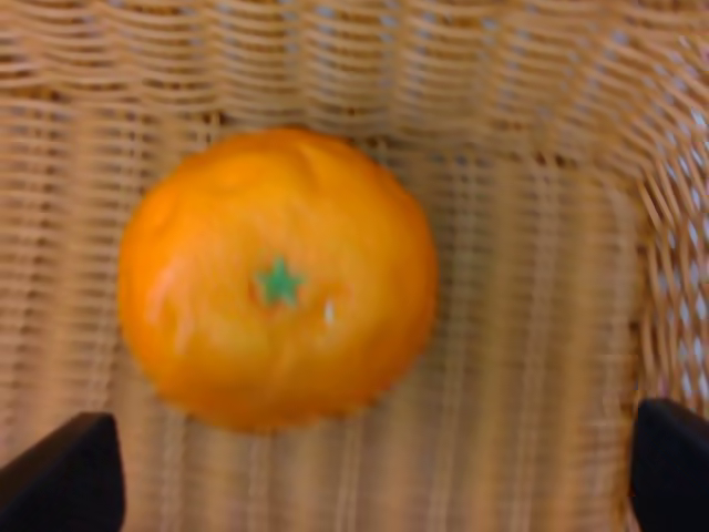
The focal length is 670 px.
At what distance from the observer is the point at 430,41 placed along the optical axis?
0.165 m

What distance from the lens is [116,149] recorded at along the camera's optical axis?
198 millimetres

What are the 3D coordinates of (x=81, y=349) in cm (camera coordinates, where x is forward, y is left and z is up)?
(19.5, 7.9, -2.3)

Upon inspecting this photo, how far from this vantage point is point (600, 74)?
0.174 meters

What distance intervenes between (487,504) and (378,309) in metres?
0.091

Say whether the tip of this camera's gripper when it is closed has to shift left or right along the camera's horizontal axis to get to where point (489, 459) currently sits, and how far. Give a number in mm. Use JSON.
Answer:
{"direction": "right", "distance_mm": 36}

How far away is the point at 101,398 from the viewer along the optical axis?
0.195m

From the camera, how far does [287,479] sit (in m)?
0.197

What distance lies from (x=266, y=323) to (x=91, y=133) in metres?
0.095

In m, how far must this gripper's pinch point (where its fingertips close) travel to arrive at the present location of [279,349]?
0.033

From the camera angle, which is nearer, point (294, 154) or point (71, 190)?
point (294, 154)

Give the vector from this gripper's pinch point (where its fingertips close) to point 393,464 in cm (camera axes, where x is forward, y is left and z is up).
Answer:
(8.0, -0.7, -2.7)

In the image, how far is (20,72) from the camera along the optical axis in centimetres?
18.9

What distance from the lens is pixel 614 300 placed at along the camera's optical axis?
0.208 m

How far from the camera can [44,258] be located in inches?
7.70

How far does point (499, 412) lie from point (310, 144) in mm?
103

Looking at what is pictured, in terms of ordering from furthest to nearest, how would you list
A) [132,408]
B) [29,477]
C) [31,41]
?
[132,408], [31,41], [29,477]

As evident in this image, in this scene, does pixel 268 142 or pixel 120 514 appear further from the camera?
pixel 268 142

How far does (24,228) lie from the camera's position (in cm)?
19.5

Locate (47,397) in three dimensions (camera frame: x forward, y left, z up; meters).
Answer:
(0.194, 0.088, -0.036)

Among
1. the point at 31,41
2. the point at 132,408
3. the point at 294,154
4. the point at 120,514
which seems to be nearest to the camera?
the point at 120,514

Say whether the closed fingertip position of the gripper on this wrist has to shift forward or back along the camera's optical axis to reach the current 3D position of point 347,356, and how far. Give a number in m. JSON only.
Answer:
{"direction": "forward", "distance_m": 0.023}

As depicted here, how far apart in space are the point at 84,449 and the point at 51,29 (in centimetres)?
11.7

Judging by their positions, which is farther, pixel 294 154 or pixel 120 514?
pixel 294 154

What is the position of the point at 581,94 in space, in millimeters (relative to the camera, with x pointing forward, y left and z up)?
(182, -62, 48)

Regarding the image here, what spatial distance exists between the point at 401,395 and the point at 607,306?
0.229 ft
